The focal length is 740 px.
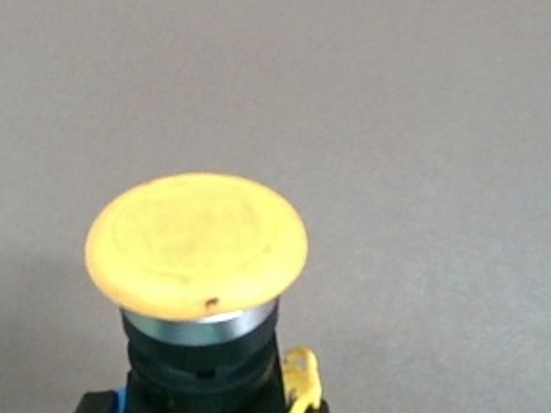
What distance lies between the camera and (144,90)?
28.4 cm

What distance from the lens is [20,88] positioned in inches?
10.91

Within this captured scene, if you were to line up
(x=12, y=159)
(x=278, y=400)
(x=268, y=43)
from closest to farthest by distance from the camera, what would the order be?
(x=278, y=400), (x=12, y=159), (x=268, y=43)

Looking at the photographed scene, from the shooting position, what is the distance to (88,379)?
0.27 m

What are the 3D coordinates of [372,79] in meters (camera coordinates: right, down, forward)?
(0.039, -0.051, 0.299)

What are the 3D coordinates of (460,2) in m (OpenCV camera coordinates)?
(0.077, -0.085, 0.311)

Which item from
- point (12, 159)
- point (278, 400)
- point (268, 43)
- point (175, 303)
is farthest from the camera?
point (268, 43)

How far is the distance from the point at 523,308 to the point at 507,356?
0.78 inches

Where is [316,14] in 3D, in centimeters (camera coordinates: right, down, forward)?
(1.6, -7.8, 30.0)

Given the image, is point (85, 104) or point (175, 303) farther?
point (85, 104)

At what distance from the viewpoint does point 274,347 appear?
0.457 ft

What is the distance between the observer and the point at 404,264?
291mm

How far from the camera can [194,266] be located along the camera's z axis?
0.384ft

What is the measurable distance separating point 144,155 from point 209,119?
0.095 feet

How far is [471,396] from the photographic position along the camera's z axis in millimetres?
287

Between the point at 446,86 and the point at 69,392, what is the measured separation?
188mm

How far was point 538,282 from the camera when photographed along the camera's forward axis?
0.978 ft

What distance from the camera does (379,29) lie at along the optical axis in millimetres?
303

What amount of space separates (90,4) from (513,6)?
17.5 centimetres

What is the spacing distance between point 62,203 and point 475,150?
16.4 cm

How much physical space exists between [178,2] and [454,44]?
11.4 cm

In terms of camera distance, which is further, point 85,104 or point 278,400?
point 85,104

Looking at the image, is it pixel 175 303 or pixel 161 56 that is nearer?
pixel 175 303
